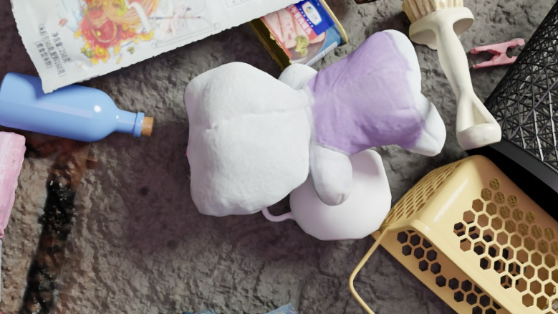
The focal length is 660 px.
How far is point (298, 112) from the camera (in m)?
0.49
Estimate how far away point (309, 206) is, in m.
0.56
